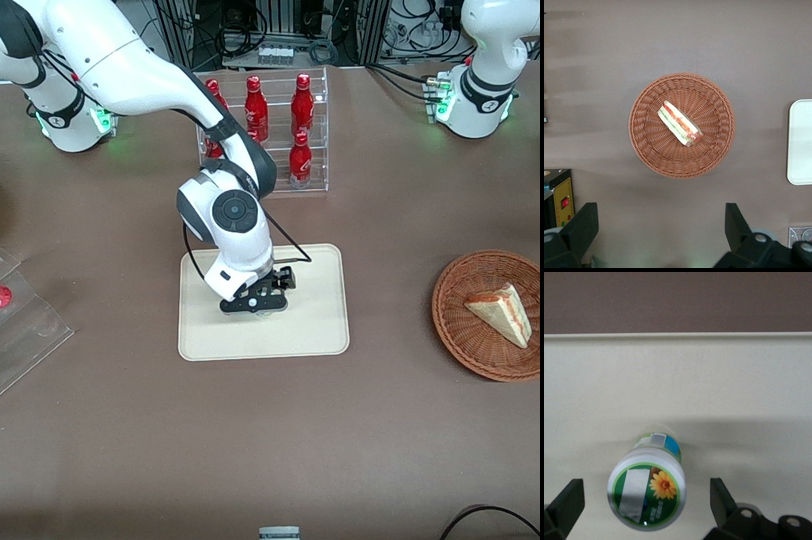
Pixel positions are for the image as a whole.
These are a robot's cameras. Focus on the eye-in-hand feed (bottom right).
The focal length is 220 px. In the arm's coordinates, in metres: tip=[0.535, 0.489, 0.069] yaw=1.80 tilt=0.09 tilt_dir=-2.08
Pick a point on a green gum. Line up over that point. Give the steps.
Green gum: at (645, 494)
Where the gripper would land: (648, 480)
Error right in the image ≈ 0.000 m
Error up in the image ≈ -0.005 m
Image right, in the arm's axes = (cos(yaw), sin(yaw)) = (cos(1.80), sin(1.80)) = (-0.227, 0.974)
Image up, in the arm's axes = (-sin(yaw), cos(yaw)) = (-0.974, -0.227)
Move = error right × image right + error up × image up = 0.000 × (-0.227, 0.974) + (-0.005) × (-0.974, -0.227) = (0.005, 0.001) m
Goal = tip + move = (0.535, 0.489) + (0.005, 0.001) = (0.540, 0.490) m
Length of the move = √(0.005² + 0.001²) = 0.005 m
Lined up before moving (within 0.02 m)? 0.005 < 0.02, so yes
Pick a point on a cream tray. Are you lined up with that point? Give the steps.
Cream tray: at (731, 383)
Where the gripper would land: (648, 480)
Error right in the image ≈ 0.077 m
Error up in the image ≈ 0.070 m
Image right, in the arm's axes = (cos(yaw), sin(yaw)) = (cos(1.80), sin(1.80)) = (-0.227, 0.974)
Image up, in the arm's axes = (-sin(yaw), cos(yaw)) = (-0.974, -0.227)
Move = error right × image right + error up × image up = 0.077 × (-0.227, 0.974) + 0.070 × (-0.974, -0.227) = (-0.086, 0.059) m
Goal = tip + move = (0.535, 0.489) + (-0.086, 0.059) = (0.449, 0.548) m
Length of the move = √((-0.086)² + 0.059²) = 0.104 m
Lined up (within 0.02 m)? 0.104 ≥ 0.02, so no
